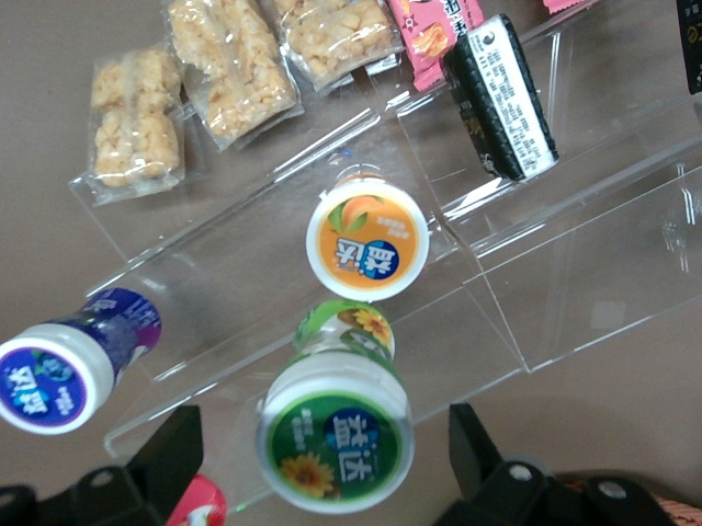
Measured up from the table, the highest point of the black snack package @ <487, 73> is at 5.7 inches.
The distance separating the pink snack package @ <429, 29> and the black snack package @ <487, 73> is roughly 3.5 inches.
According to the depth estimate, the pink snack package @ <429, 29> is 10.2 inches from the camera.
